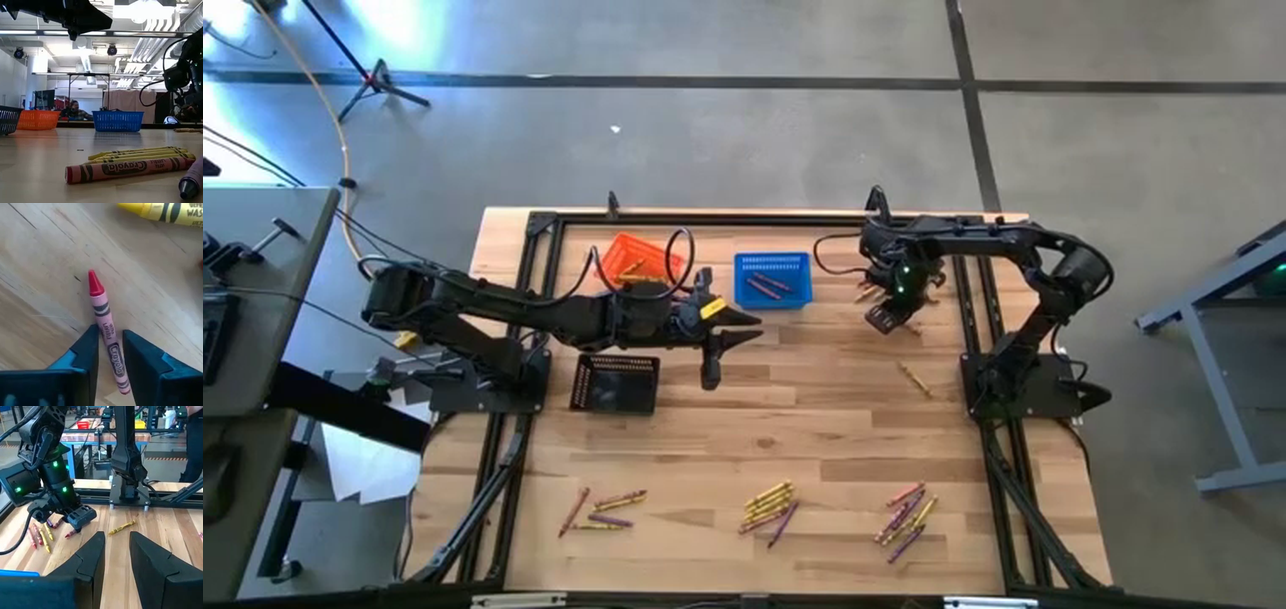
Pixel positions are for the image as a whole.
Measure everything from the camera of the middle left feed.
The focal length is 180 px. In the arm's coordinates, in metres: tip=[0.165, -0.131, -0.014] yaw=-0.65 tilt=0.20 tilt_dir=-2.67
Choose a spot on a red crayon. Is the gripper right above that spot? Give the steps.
Red crayon: at (103, 316)
Where the gripper would land: (115, 335)
Error right in the picture ≈ -0.007 m
Error up in the picture ≈ 0.017 m
Picture right, in the arm's axes = (cos(yaw), sin(yaw)) = (cos(-0.65), sin(-0.65)) = (0.796, -0.605)
Picture up, in the arm's axes = (-sin(yaw), cos(yaw)) = (0.605, 0.796)
Move = error right × picture right + error up × picture up = -0.007 × (0.796, -0.605) + 0.017 × (0.605, 0.796) = (0.005, 0.018) m
Goal = tip + move = (0.165, -0.131) + (0.005, 0.018) = (0.170, -0.113) m
Length of the move = √(0.005² + 0.018²) = 0.019 m
Lined up (within 0.02 m)? 0.019 < 0.02, so yes
